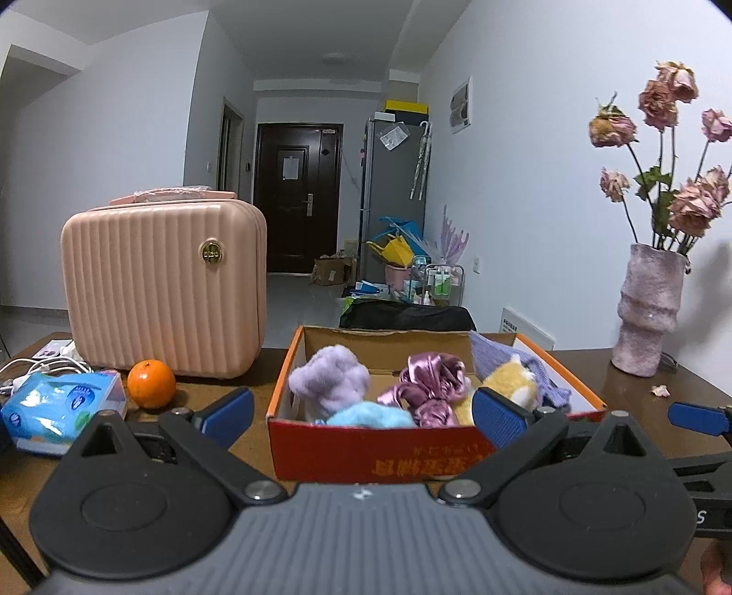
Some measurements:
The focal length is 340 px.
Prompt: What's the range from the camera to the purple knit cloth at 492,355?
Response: I'd say 34.5 centimetres.

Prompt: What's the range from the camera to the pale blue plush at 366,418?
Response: I'd say 25.7 centimetres.

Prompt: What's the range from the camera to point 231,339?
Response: I'd say 39.9 centimetres.

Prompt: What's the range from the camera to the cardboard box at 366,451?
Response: I'd say 26.0 centimetres.

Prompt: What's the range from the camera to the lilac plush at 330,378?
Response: I'd say 27.8 centimetres.

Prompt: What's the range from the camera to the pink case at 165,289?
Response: I'd say 37.0 centimetres.

